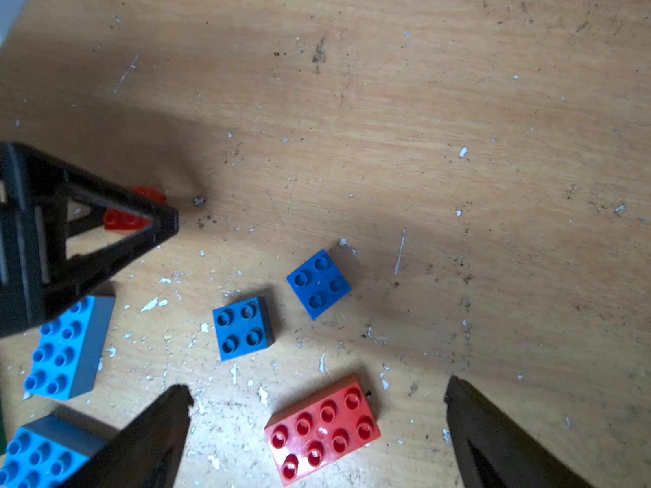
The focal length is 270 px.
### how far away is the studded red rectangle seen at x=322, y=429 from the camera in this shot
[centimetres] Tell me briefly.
Close to 16.1 cm.

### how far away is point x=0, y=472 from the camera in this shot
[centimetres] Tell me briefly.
Close to 15.5 cm.

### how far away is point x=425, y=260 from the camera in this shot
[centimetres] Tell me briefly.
Close to 19.5 cm.

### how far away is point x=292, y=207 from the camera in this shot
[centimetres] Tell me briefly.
Close to 20.5 cm.

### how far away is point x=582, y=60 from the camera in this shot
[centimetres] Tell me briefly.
Close to 22.3 cm.

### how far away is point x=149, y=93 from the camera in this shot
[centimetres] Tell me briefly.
Close to 22.6 cm.

